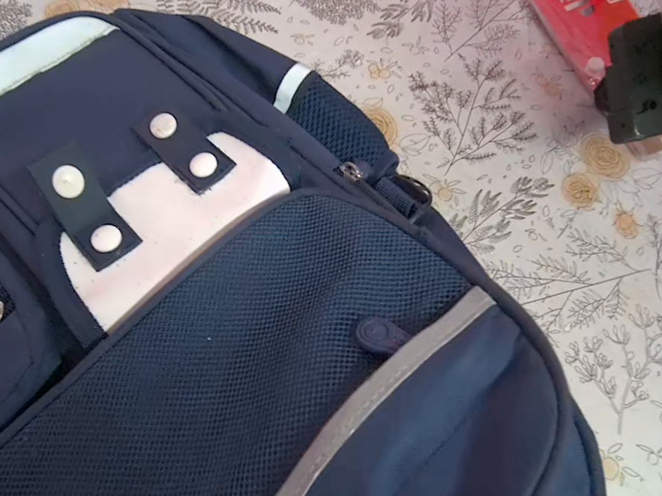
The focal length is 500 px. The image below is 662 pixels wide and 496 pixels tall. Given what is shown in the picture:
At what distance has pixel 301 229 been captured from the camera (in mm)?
241

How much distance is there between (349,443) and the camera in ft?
0.62

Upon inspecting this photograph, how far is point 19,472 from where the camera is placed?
17.1 cm

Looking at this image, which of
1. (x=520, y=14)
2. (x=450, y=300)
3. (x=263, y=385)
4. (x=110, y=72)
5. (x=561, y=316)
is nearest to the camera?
(x=263, y=385)

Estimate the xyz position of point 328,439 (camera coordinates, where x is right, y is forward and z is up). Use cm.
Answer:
(-0.2, 19.0, -7.0)

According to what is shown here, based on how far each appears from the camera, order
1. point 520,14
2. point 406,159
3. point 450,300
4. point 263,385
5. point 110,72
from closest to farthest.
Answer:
point 263,385
point 450,300
point 110,72
point 406,159
point 520,14

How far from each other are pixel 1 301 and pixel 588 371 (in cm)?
34.5

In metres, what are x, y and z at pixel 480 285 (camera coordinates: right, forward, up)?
(0.068, 0.240, -0.018)

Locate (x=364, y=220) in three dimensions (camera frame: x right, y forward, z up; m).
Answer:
(0.015, 0.250, 0.011)

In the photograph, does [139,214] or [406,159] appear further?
[406,159]

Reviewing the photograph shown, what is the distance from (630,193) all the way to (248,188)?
30.5 centimetres

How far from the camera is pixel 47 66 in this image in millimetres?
281

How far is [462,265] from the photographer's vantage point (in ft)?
0.82

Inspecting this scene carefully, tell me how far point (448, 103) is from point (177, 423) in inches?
12.48

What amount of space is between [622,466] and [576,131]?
0.23 meters

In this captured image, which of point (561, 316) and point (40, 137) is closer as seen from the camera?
point (40, 137)

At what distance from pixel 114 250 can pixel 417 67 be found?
0.29 meters

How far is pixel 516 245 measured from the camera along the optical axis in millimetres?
371

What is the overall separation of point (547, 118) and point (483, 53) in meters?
0.07

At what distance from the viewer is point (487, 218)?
376 mm

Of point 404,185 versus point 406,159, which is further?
point 406,159

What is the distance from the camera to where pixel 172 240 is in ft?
0.79

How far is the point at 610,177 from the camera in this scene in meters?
0.41
